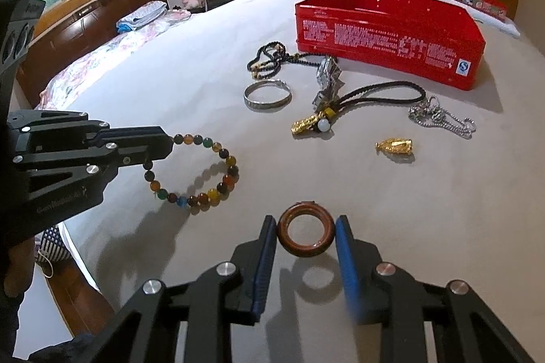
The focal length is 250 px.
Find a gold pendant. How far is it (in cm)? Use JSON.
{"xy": [396, 145], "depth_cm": 18.6}
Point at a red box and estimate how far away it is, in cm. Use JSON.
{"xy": [400, 31], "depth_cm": 24.2}
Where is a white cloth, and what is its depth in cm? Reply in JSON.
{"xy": [429, 220], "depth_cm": 14.9}
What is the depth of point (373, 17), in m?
0.245
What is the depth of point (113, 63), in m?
1.283
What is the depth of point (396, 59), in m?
0.271
